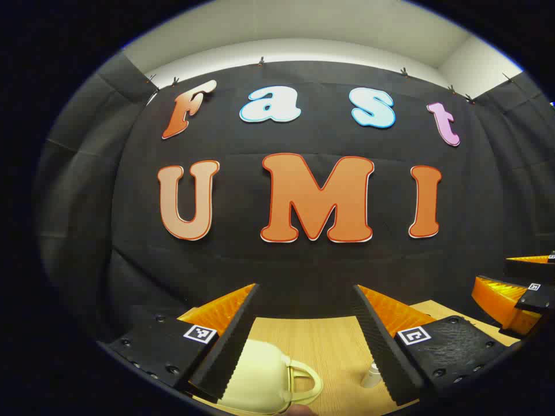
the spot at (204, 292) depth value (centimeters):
67.8
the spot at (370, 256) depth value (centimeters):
58.8
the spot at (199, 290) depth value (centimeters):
68.0
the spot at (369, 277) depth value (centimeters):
58.6
